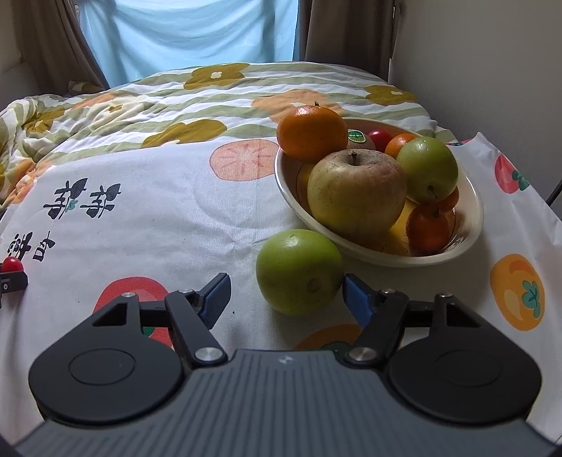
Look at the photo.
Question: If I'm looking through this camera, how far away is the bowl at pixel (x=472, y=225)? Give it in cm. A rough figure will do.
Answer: about 18 cm

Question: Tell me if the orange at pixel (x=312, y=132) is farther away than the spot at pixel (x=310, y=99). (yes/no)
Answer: no

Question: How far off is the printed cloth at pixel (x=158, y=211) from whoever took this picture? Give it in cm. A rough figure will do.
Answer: about 22 cm

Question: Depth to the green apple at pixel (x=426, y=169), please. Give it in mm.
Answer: about 174 mm

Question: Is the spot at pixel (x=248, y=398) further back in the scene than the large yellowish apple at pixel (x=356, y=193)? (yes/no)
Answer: no

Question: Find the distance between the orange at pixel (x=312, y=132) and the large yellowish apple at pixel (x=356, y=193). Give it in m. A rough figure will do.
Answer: about 0.07 m

